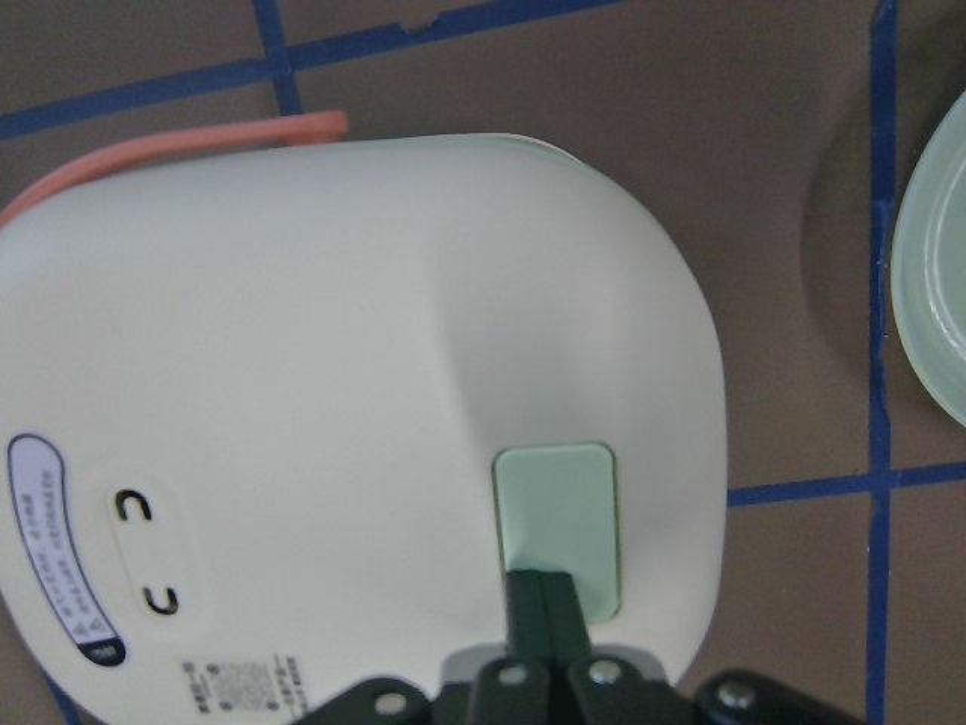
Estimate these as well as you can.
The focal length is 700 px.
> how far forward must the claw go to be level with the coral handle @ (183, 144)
2.6 centimeters
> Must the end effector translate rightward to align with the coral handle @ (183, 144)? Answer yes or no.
No
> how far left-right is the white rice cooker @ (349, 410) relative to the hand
4.0 centimeters to the left
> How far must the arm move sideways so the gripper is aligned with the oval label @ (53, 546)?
11.3 centimeters to the left
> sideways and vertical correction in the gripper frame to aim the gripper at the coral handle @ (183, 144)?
8.8 centimeters to the left / 11.2 centimeters up
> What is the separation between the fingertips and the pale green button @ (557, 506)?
3.1 centimeters
